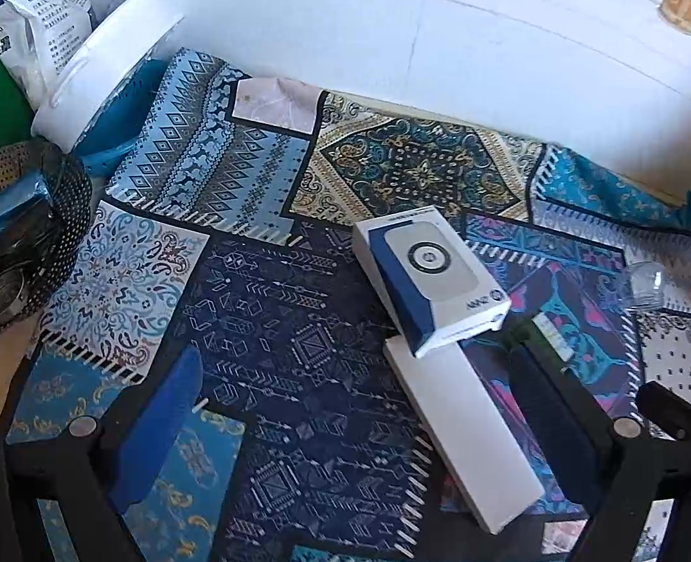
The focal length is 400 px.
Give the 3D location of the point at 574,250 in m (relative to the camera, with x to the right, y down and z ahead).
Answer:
(0.232, -0.026, 0.353)

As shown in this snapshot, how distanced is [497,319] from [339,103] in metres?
0.245

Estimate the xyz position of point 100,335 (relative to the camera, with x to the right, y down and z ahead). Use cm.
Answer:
(-19.2, 4.8, 26.7)

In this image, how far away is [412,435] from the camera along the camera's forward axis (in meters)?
0.256

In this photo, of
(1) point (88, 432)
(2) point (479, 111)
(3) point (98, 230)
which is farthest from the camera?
(2) point (479, 111)

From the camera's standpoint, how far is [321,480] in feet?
0.773

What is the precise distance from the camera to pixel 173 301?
29.0 centimetres

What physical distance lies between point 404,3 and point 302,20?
0.099 metres

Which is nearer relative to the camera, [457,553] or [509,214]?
[457,553]

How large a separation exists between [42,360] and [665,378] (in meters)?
0.555

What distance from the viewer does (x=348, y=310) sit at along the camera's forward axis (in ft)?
0.990

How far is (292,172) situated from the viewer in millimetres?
371

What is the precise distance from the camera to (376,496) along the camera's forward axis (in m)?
0.232

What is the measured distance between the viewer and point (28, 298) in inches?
8.81

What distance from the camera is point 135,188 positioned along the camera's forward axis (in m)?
0.331

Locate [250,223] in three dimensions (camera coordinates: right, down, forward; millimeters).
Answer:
(-83, -49, 336)

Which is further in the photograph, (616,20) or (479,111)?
(479,111)

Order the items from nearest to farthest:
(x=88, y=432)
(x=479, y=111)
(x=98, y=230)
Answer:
1. (x=88, y=432)
2. (x=98, y=230)
3. (x=479, y=111)

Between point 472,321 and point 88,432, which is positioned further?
point 472,321

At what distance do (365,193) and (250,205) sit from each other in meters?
0.108

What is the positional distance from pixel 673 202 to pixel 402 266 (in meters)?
0.366

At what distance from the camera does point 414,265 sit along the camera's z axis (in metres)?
0.275

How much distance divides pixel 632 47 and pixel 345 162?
0.312 m
